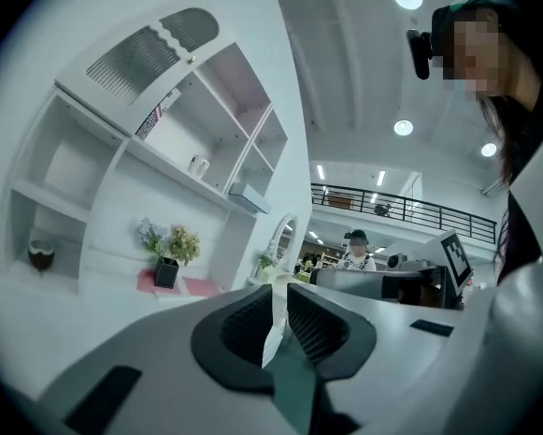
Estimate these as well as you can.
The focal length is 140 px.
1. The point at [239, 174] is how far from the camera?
That's 97 cm.
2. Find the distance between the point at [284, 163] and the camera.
Looks like 151 cm.
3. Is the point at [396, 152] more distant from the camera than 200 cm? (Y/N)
Y
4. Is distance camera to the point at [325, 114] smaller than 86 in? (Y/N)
N
